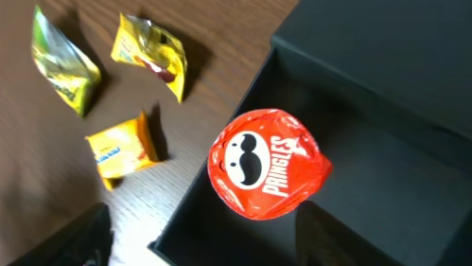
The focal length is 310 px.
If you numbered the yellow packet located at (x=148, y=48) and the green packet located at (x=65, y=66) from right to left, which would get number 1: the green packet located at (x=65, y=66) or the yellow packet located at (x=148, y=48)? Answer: The yellow packet.
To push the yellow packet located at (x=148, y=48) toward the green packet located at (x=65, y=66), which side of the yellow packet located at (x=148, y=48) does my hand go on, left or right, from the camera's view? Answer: Right.
